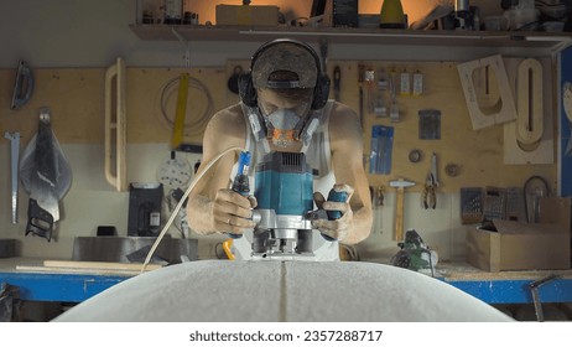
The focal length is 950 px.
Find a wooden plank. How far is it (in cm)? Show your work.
Pixel: (98, 265)
Edges: (43, 263), (161, 267)
Span in pixels = sqrt((161 - 43)**2 + (267 - 263)**2) = 118 px
Real span ~ 43.6 cm
Depth = focal length * real span / span in pixels = 950 * 43.6 / 118 = 351.0 cm
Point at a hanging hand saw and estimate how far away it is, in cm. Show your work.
Pixel: (43, 179)
Edges: (43, 237), (46, 108)
Span in pixels = sqrt((46 - 43)**2 + (237 - 108)**2) = 129 px
Real span ~ 50.5 cm
Depth = focal length * real span / span in pixels = 950 * 50.5 / 129 = 371.9 cm
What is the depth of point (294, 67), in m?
2.453
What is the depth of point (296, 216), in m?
2.253
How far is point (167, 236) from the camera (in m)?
3.844
